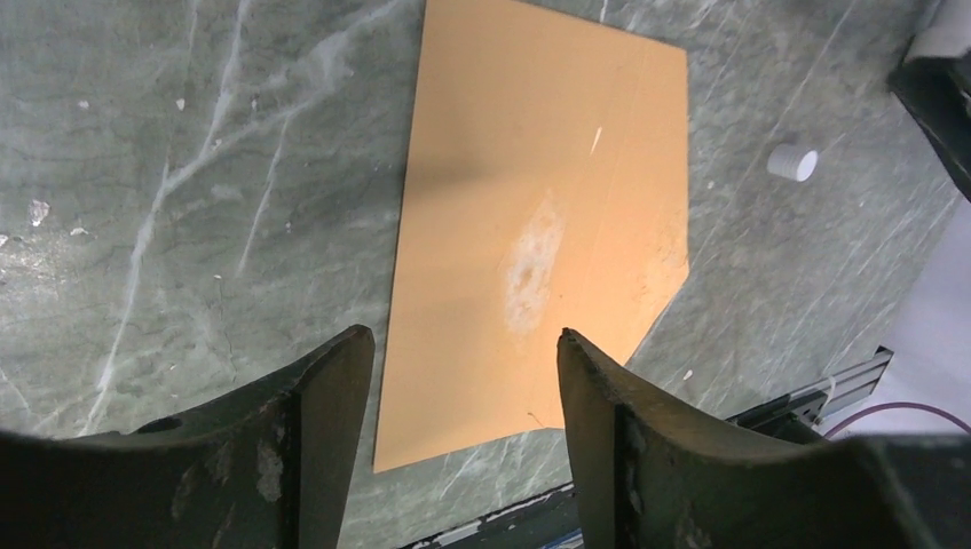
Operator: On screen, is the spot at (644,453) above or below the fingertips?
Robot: The spot at (644,453) appears below the fingertips in the picture.
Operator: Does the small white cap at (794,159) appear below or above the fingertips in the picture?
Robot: The small white cap at (794,159) appears above the fingertips in the picture.
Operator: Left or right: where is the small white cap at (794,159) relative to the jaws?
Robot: Pretty sure it's right.
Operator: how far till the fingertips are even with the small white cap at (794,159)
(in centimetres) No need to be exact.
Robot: Still 17 cm.
